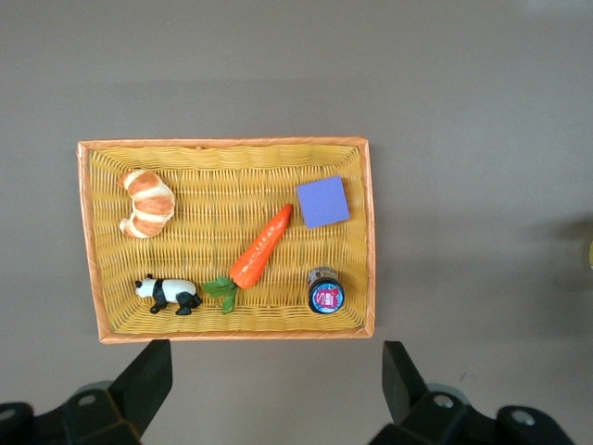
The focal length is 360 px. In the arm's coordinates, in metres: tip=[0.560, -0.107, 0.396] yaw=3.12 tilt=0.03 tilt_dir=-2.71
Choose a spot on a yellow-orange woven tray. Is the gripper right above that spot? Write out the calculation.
Yellow-orange woven tray: pixel (232, 184)
Going straight down, the gripper lands at: (286, 248)
Offset right in the picture ≈ -0.081 m
Offset up in the picture ≈ 0.098 m
Picture right, in the arm's axes = (cos(yaw), sin(yaw)) = (cos(3.12), sin(3.12)) = (-1.000, 0.022)
Picture up, in the arm's axes = (-sin(yaw), cos(yaw)) = (-0.022, -1.000)
Move = offset right × picture right + offset up × picture up = -0.081 × (-1.000, 0.022) + 0.098 × (-0.022, -1.000) = (0.079, -0.100) m
New position = tip + move = (0.560, -0.107) + (0.079, -0.100) = (0.639, -0.207) m
Length of the move = √(0.079² + (-0.100)²) = 0.127 m
Lined up (within 0.02 m)? 0.127 ≥ 0.02, so no
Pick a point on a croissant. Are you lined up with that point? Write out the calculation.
Croissant: pixel (153, 198)
Going straight down, the gripper lands at: (286, 248)
Offset right in the picture ≈ -0.183 m
Offset up in the picture ≈ 0.078 m
Picture right, in the arm's axes = (cos(yaw), sin(yaw)) = (cos(3.12), sin(3.12)) = (-1.000, 0.022)
Picture up, in the arm's axes = (-sin(yaw), cos(yaw)) = (-0.022, -1.000)
Move = offset right × picture right + offset up × picture up = -0.183 × (-1.000, 0.022) + 0.078 × (-0.022, -1.000) = (0.181, -0.082) m
New position = tip + move = (0.560, -0.107) + (0.181, -0.082) = (0.741, -0.189) m
Length of the move = √(0.181² + (-0.082)²) = 0.199 m
Lined up (within 0.02 m)? 0.199 ≥ 0.02, so no
